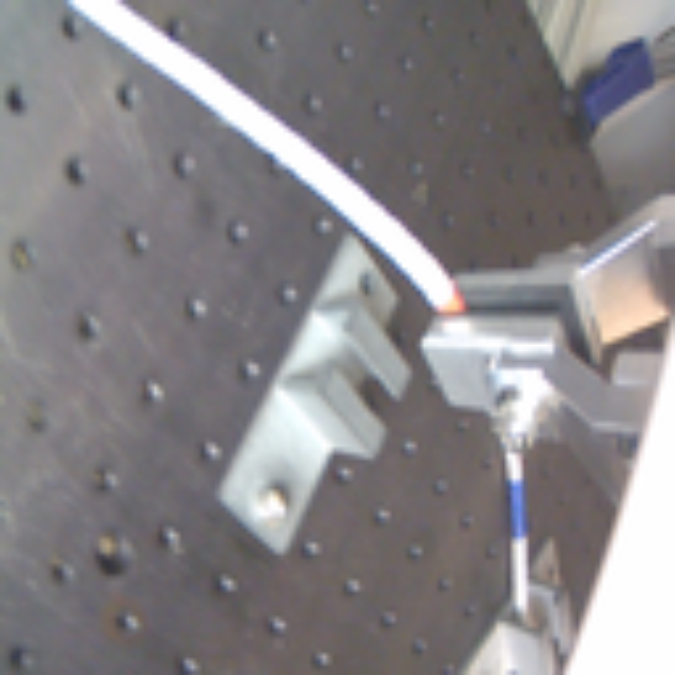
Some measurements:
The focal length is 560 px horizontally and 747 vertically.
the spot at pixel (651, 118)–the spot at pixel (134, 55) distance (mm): 569
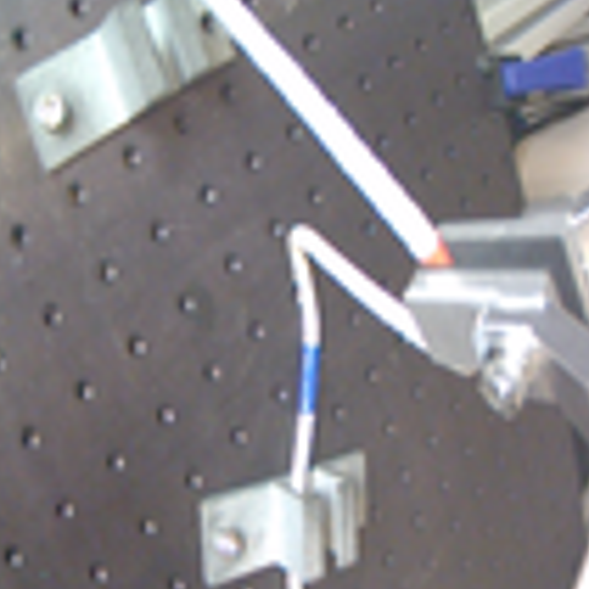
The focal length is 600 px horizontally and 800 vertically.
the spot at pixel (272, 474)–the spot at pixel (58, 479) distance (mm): 100
